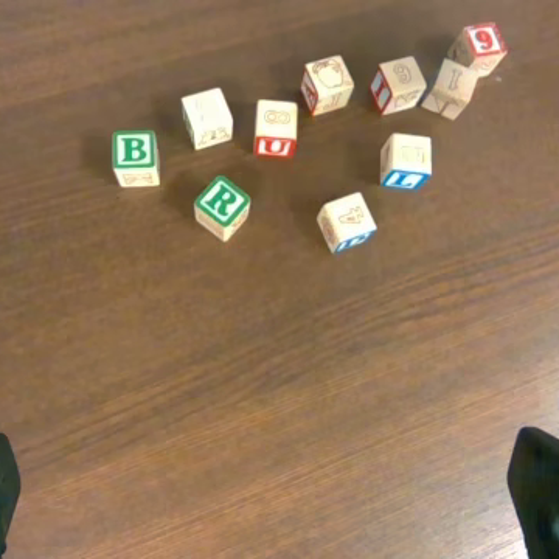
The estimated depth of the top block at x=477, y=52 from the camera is 40.7 centimeters.
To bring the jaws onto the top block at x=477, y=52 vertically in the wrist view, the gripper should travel 6.0 centimeters up.
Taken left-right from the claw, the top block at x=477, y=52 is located 17.2 centimeters right.
